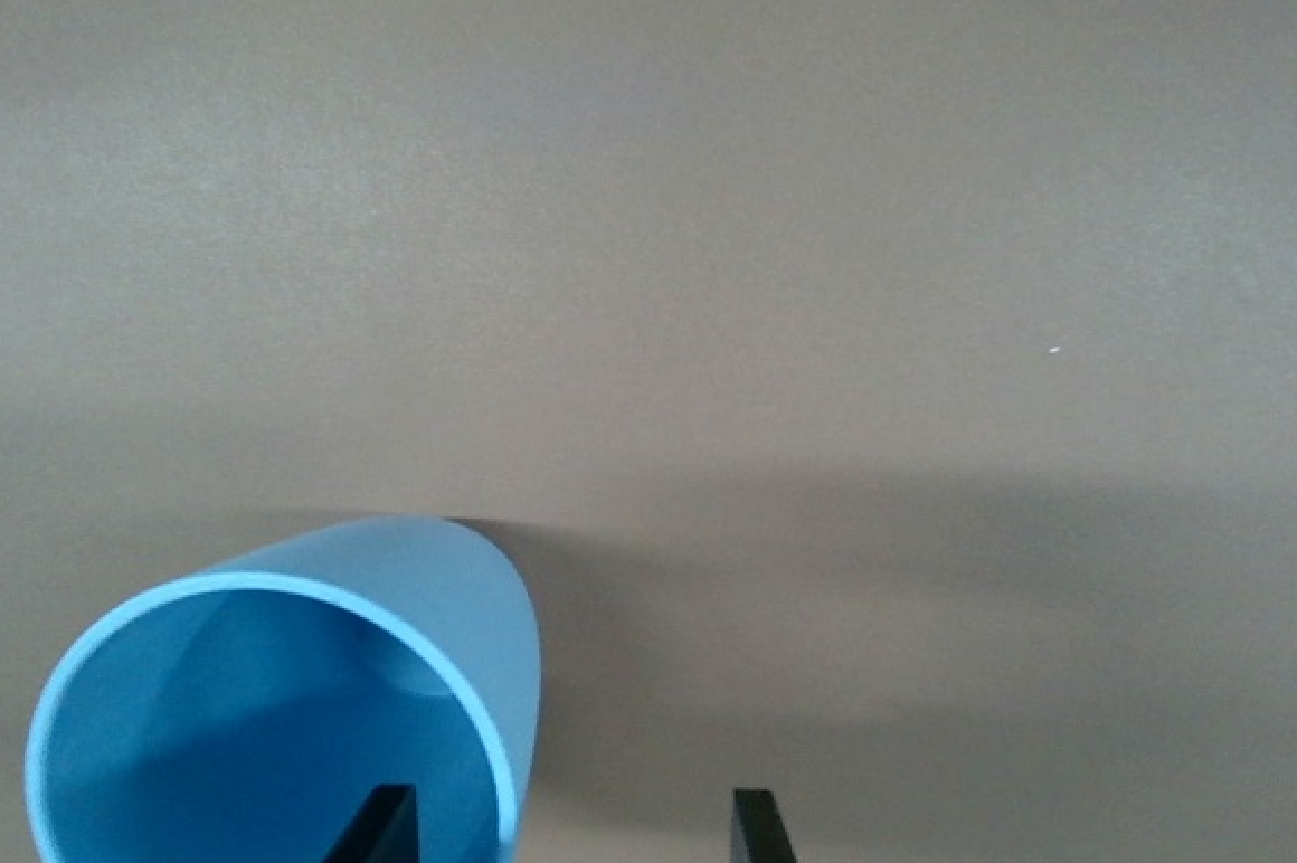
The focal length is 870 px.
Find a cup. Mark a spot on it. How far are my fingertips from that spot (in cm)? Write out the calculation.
Where the fingertips would meet: at (579, 832), depth ≈ 16.4 cm
Cup: at (215, 727), depth ≈ 18.5 cm
Forward = object depth - fingertip depth = 18.5 - 16.4 = 2.1 cm
Right of the fingertips ≈ -8.0 cm
Down from the fingertips ≈ -1.5 cm
Total distance = √(forward² + right² + down²) = √(2.1² + (-8.0)² + (-1.5)²) = 8.4 cm
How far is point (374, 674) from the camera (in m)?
0.24
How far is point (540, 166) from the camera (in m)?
0.22
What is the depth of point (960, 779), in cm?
24.7
